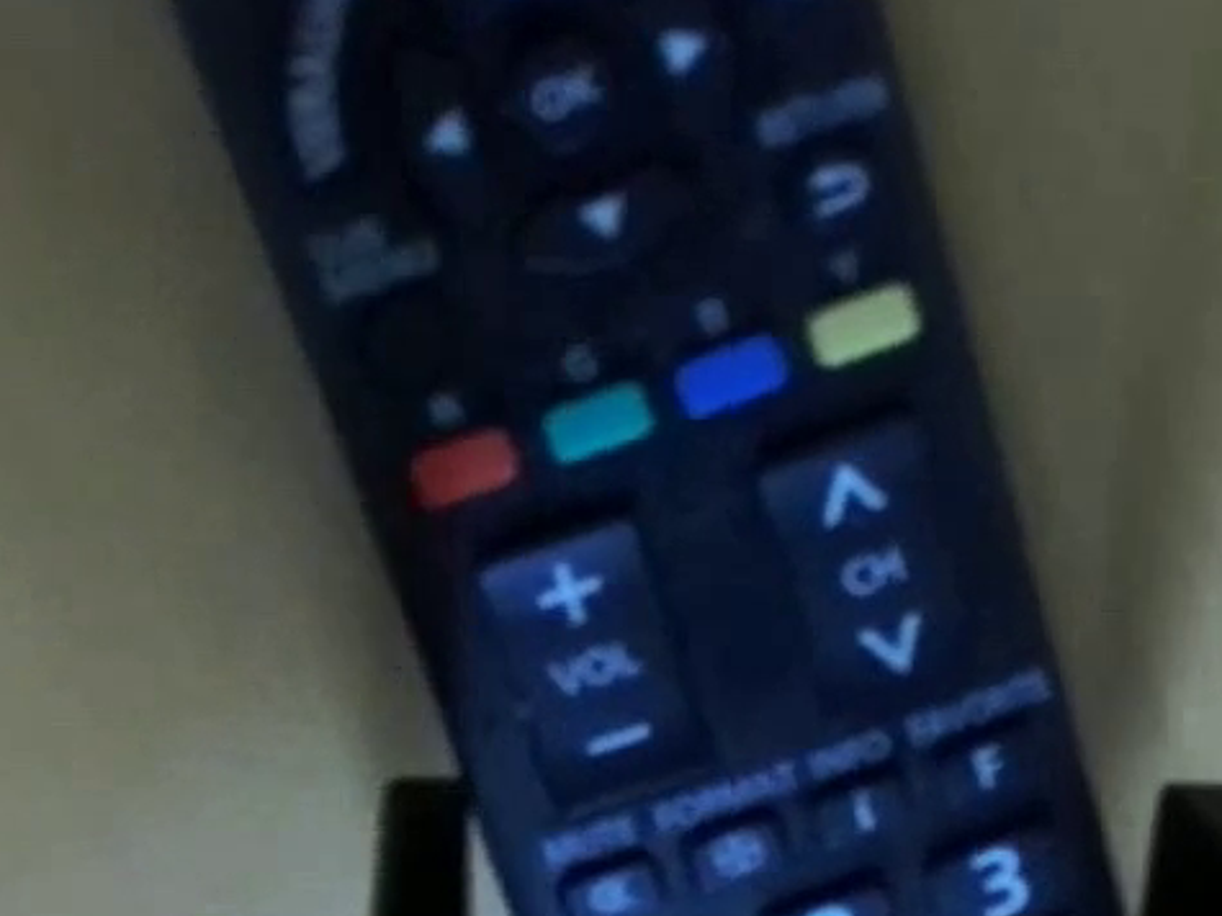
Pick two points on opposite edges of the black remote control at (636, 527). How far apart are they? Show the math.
True span ≈ 4.8 cm
Opposite edges: (410, 612), (981, 399)
Span in the image = √((981 - 410)² + (612 - 399)²) = 609 px
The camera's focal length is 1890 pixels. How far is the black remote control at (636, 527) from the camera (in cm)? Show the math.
Depth = focal length · true span / span in the image = 1890 · 4.8 / 609 = 14.9 cm
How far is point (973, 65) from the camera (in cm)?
16.3
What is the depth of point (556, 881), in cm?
15.6
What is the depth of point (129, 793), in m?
0.175
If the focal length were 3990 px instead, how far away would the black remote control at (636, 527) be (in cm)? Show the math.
Depth = focal length · true span / span in the image = 3990 · 4.8 / 609 = 31.4 cm
